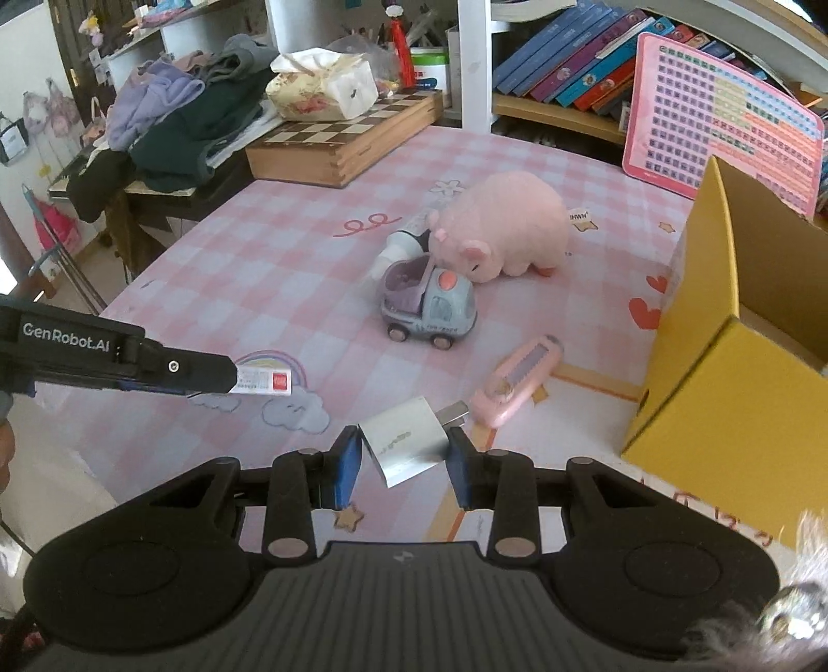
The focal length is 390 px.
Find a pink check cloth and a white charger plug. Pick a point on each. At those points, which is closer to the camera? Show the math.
Pink check cloth: at (249, 269), depth ≈ 32.5 cm
White charger plug: at (407, 447), depth ≈ 12.8 cm
Comparison: 12.8 < 32.5
Answer: white charger plug
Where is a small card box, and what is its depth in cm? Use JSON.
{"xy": [264, 381], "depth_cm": 19.9}
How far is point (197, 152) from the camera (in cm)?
40.6
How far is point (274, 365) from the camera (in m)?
0.253
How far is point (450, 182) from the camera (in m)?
0.394
